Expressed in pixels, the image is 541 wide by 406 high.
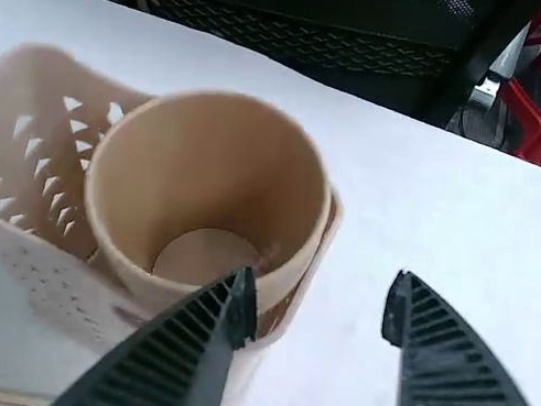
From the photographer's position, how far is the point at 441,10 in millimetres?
511

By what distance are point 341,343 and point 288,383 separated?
0.137ft

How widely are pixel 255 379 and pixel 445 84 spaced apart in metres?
0.453

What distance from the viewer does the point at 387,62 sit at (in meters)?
0.606

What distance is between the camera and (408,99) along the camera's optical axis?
661 mm

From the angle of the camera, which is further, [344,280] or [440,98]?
[440,98]

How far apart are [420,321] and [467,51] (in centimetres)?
51.3

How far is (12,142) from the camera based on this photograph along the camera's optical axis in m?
0.228

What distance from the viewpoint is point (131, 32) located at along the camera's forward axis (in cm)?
41.7

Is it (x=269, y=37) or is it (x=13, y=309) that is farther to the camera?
(x=269, y=37)

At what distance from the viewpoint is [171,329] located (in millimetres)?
105

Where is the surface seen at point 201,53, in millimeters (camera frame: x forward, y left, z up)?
(416, 58, 125)

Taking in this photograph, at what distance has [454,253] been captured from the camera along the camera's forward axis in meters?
0.355

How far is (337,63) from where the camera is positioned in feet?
2.059

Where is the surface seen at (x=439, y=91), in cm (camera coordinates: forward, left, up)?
(62.0, -21.2, 14.0)

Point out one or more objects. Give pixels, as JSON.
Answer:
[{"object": "cups", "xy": [205, 191]}]

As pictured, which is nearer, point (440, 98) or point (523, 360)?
point (523, 360)

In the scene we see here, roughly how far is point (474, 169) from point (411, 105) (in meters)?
0.293
